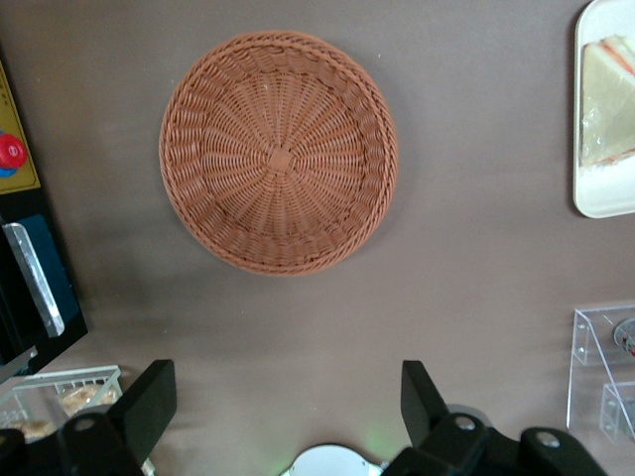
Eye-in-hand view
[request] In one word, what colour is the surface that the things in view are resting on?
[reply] Grey
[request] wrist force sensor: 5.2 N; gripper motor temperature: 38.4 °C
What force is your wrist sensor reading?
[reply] My wrist force sensor is reading 5.2 N.
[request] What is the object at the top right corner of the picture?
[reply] It is a white tray with a wrapped, sandwich-like item on it.
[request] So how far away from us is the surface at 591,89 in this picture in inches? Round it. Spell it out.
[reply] eighteen inches
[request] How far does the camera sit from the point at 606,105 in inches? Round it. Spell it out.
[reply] eighteen inches
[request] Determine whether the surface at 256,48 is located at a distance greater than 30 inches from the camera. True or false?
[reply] false
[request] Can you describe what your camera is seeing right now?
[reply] I see a grey surface from above with a round woven basket, a white tray holding a food item, a clear plastic holder, a white basket and part of a black appliance-like object with a red knob, with black gripper parts along the bottom edge.
